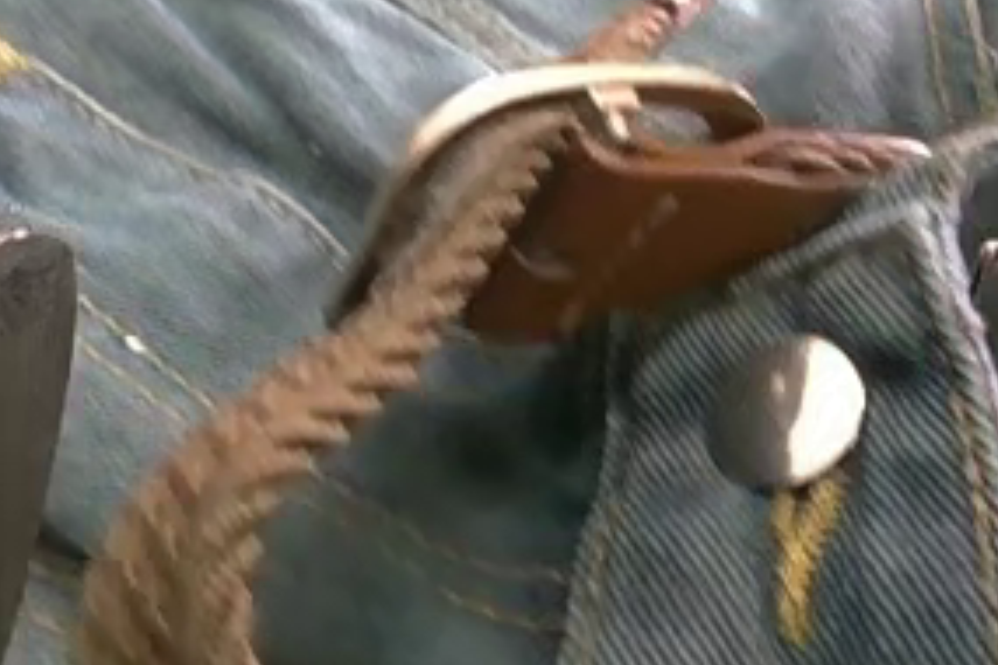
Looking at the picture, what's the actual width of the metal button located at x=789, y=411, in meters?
0.018 m

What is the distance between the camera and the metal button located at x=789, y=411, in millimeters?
144 mm

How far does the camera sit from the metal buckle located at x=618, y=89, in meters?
0.153 m

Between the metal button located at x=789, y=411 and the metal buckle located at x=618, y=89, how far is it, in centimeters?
4.0 cm

